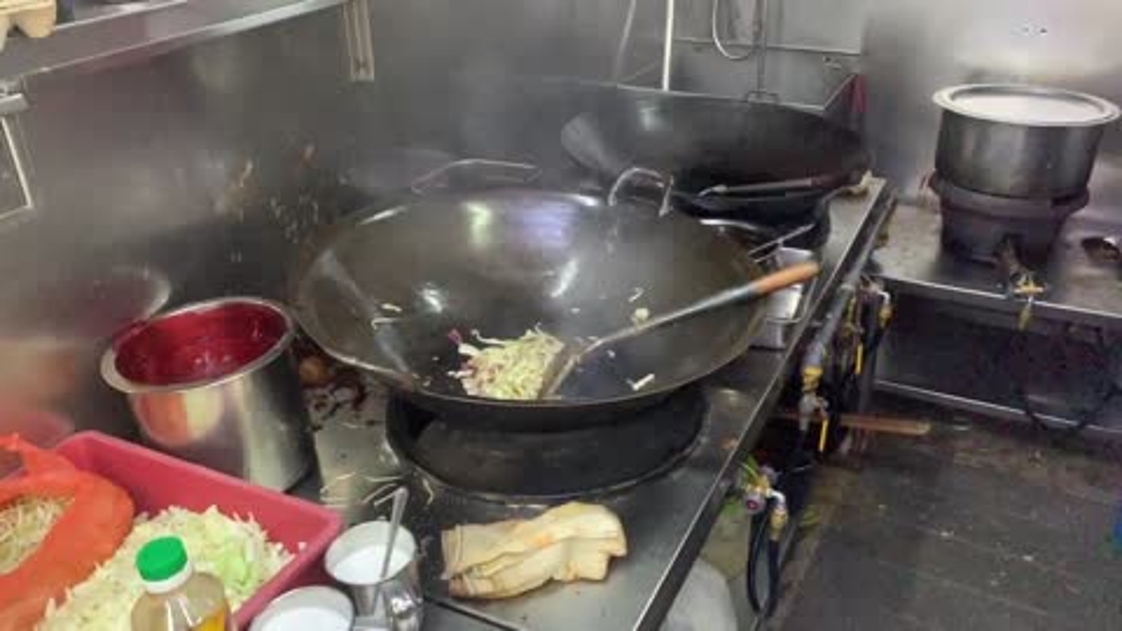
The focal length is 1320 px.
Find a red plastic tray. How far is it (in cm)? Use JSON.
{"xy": [220, 494], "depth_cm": 160.3}
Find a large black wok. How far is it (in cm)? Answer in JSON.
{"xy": [522, 293], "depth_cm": 202.0}
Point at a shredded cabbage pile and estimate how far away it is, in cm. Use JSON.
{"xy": [508, 365], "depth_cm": 182.9}
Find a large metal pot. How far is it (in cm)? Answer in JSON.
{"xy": [218, 389], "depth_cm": 162.9}
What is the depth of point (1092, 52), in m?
3.026
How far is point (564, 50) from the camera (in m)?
2.903
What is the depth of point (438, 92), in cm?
247.5
